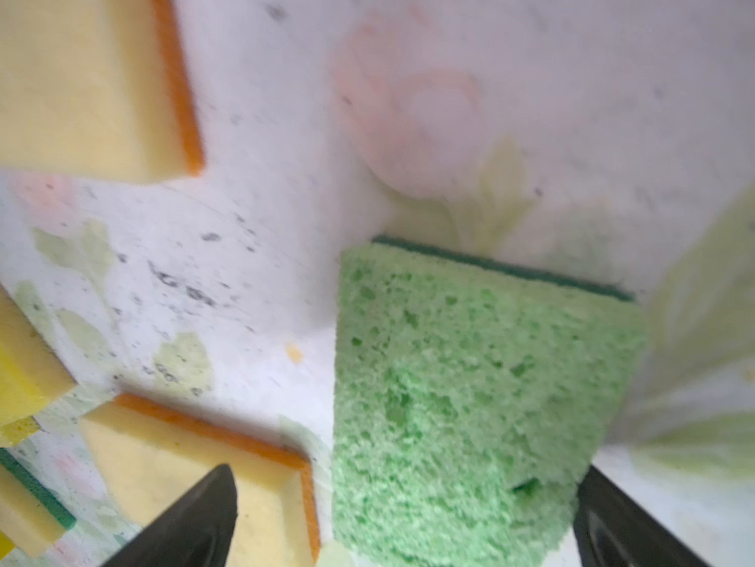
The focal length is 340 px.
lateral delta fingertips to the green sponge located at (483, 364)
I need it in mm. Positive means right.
+20
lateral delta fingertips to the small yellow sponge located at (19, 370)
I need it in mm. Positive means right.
-194
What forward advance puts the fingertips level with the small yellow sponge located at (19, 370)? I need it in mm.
78
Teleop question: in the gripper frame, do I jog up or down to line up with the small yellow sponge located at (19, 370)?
down
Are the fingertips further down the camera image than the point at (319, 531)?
no
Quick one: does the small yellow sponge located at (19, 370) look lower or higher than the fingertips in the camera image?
higher
